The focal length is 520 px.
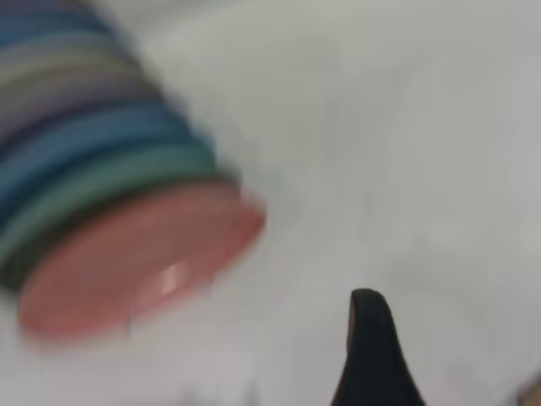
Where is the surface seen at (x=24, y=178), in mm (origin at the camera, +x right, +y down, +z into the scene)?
(-153, -19, 318)

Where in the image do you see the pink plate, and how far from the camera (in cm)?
[136,262], 42.7 cm

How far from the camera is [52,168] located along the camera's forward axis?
1.057 feet

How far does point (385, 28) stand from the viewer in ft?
2.165

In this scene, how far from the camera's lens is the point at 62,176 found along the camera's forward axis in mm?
322

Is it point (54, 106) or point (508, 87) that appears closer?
point (54, 106)

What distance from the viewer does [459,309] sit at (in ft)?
1.759

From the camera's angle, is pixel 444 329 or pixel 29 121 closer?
pixel 29 121

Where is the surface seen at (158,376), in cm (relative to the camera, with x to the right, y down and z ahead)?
(-10.5, 14.9, 46.3)

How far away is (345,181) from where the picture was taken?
573mm

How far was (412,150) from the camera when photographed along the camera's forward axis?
23.66 inches

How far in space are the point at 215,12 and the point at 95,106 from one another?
1.085 ft

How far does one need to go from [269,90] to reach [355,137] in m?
0.114

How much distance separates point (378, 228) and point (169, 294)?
0.229m

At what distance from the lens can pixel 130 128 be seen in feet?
1.152

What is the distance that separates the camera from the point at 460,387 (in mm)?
504

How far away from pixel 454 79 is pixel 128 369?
49.8cm

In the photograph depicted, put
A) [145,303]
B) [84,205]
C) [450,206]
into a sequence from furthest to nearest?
1. [450,206]
2. [145,303]
3. [84,205]
